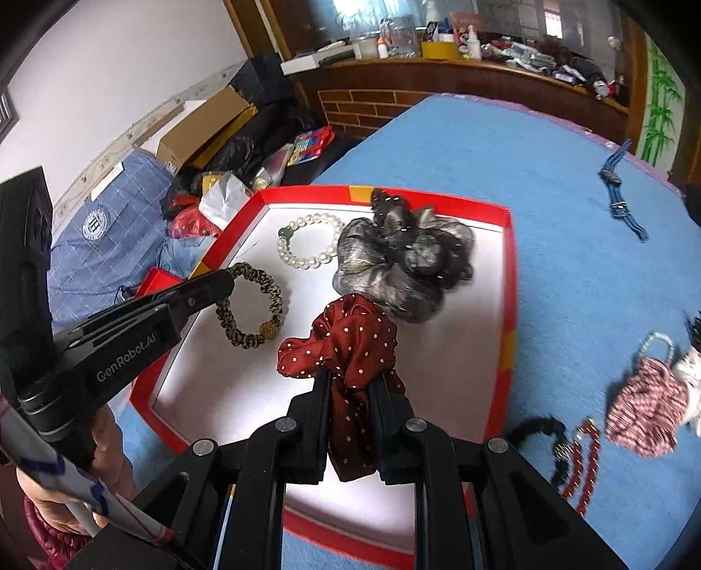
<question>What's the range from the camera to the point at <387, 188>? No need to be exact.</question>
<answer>Its depth is about 23 cm.</answer>
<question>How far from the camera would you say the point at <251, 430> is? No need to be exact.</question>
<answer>Maybe 17 cm.</answer>
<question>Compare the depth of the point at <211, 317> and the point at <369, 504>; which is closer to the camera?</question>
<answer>Pretty sure it's the point at <369, 504>.</answer>
